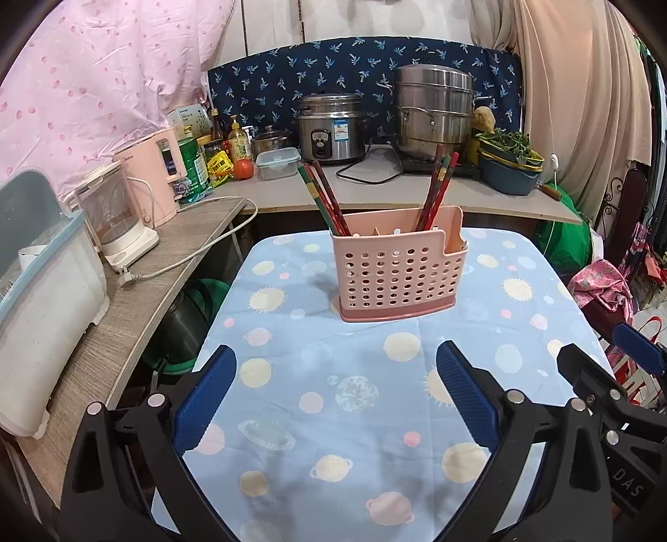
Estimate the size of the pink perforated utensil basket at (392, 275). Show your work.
Physical size ≈ 15.9 cm
Edges: (396, 209), (408, 317)
Apparent size = √((408 − 396)² + (317 − 209)²) = 109 px
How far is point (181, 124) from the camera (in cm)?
79.0
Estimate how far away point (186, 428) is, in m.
0.06
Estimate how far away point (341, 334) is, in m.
0.36
